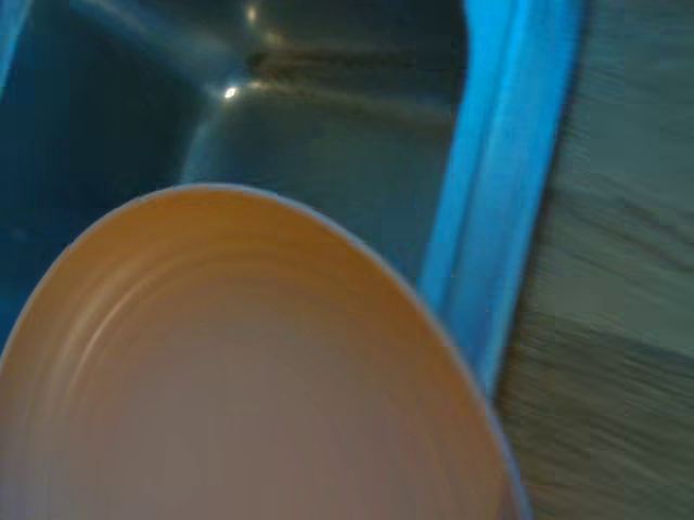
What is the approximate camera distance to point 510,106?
0.273 meters

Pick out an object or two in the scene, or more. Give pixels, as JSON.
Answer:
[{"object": "plate", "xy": [240, 379]}]

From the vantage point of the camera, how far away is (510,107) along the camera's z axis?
0.273 meters

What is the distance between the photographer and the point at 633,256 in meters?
0.244

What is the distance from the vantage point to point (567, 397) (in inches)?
9.86

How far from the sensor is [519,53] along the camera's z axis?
27.4 cm

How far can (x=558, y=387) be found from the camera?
25.3 centimetres
